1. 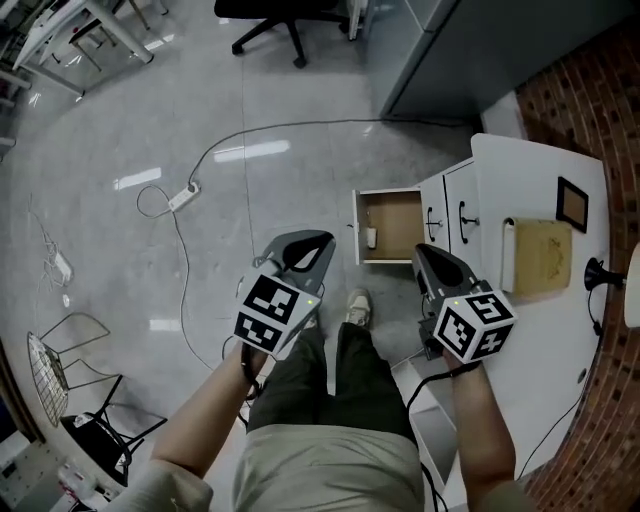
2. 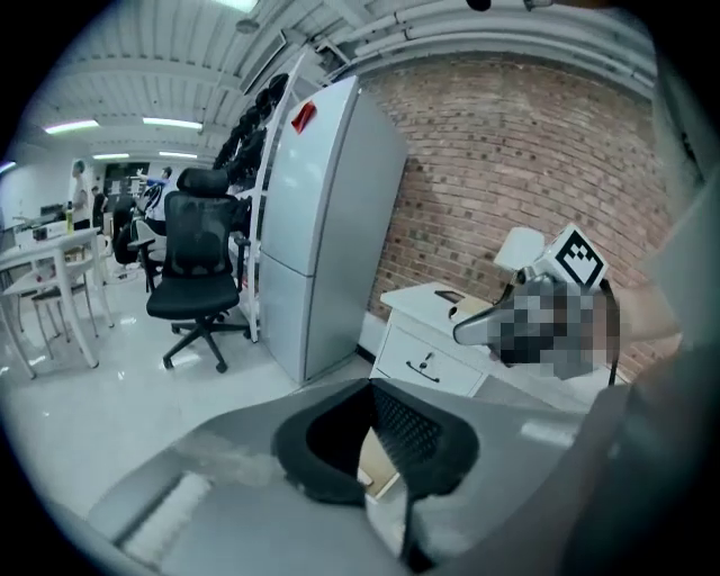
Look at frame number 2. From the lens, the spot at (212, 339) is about 85 cm away.
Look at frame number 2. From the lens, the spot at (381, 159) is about 72 cm away.
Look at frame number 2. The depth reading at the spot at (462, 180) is 77 cm.
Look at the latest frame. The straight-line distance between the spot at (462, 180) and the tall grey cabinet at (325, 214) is 78 cm.
